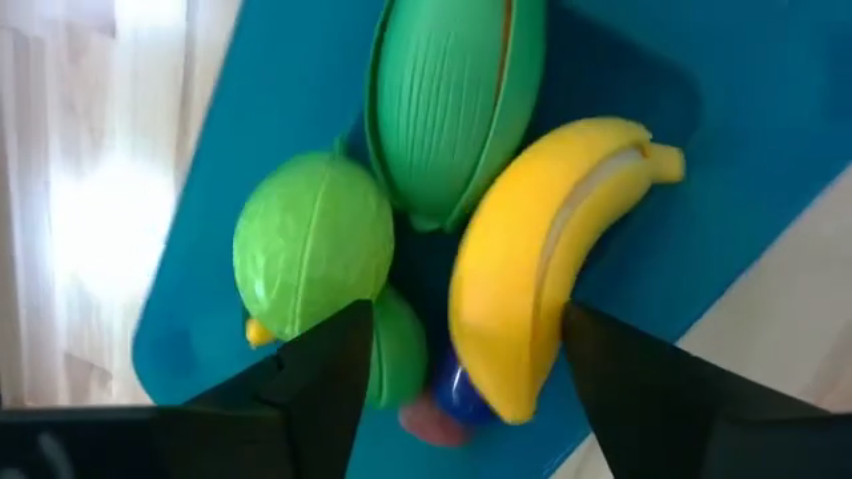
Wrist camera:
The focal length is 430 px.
Relative to the end effector, the yellow plastic banana at (534, 266) falls on the right.
The yellow plastic banana at (534, 266) is at a depth of 10.2 centimeters.
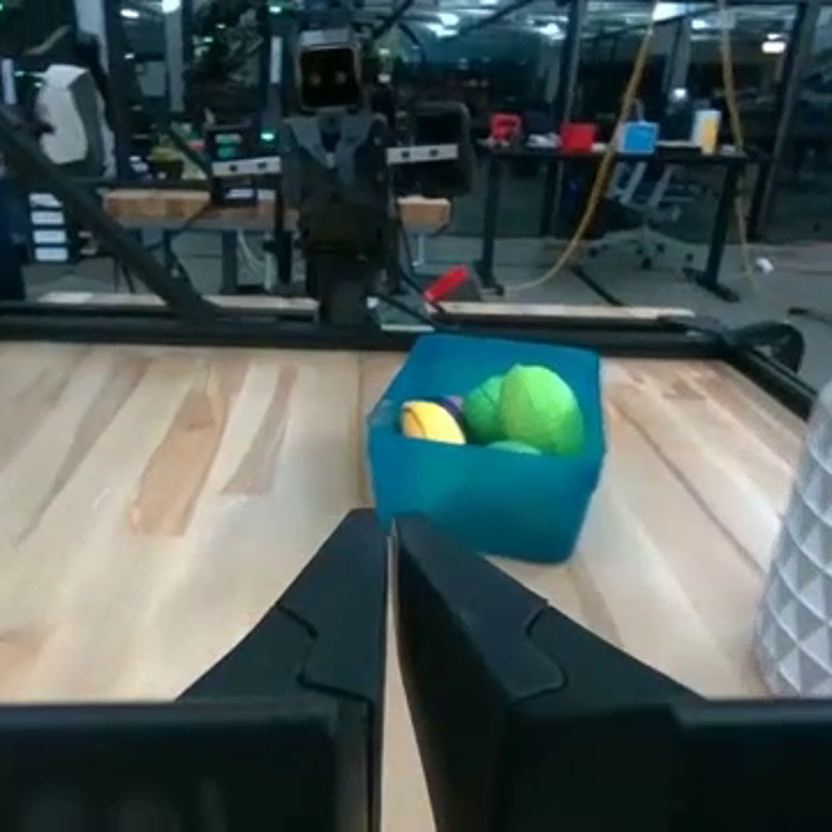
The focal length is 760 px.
Relative to the end effector, the tupperware at (488, 477) falls on the right.
The tupperware at (488, 477) is at a depth of 38.0 centimeters.
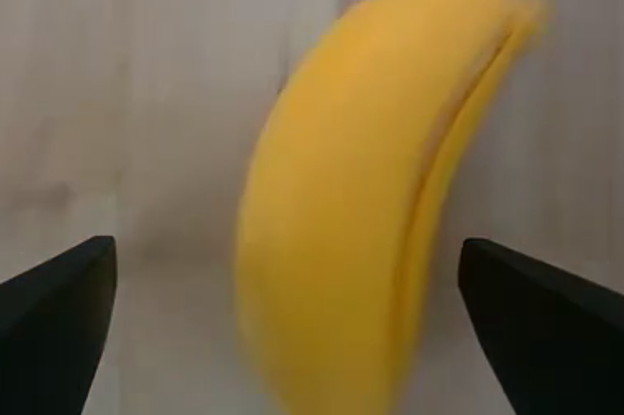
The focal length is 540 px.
Relative to the end effector, the banana at (372, 195) falls on the right.
The banana at (372, 195) is at a depth of 10.6 centimeters.
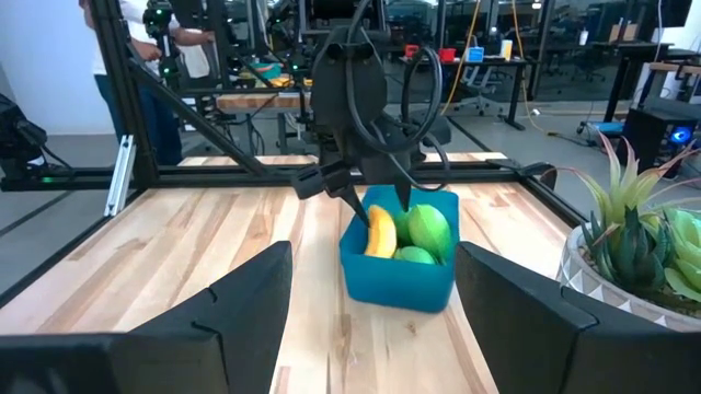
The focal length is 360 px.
Relative to the end effector, the small blue-teal plastic tupperware at (400, 287) falls on the right.
The small blue-teal plastic tupperware at (400, 287) is at a depth of 36.1 centimeters.
